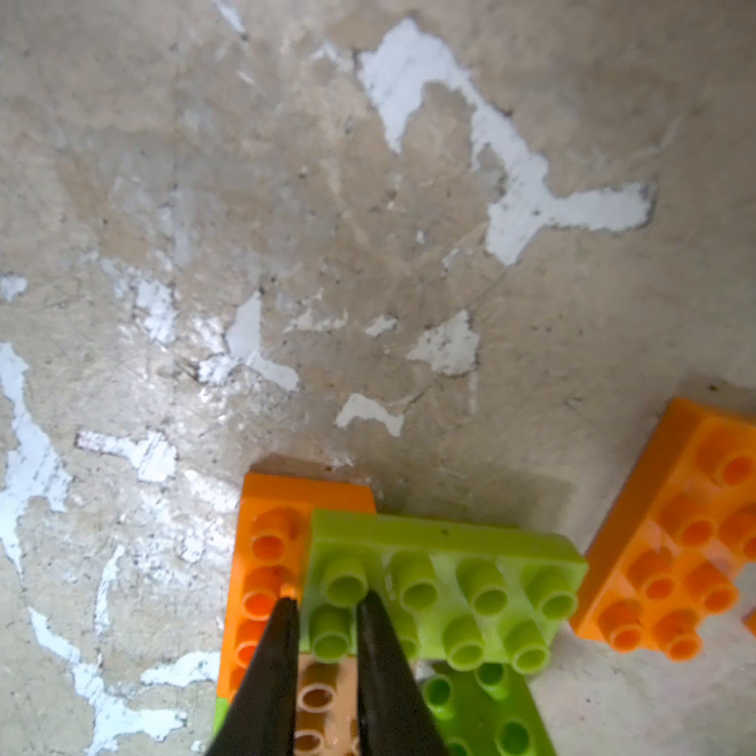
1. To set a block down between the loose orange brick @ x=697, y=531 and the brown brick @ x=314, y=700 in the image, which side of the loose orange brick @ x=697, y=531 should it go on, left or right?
Left.
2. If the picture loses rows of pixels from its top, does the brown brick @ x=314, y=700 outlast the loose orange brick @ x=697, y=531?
Yes.
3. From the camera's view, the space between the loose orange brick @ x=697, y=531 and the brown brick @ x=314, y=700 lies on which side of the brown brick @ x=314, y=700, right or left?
Right.
